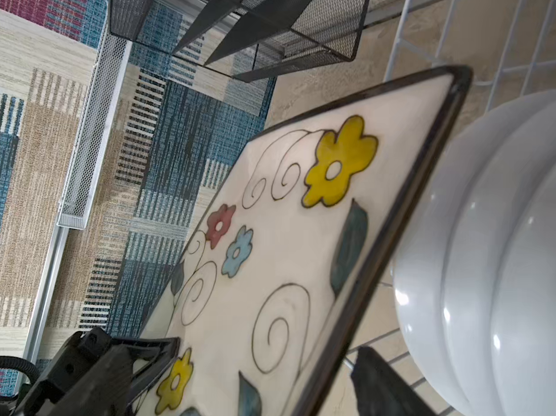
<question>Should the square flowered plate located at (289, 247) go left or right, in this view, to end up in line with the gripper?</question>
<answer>left</answer>
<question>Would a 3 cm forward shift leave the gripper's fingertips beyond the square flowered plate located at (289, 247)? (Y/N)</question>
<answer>N</answer>
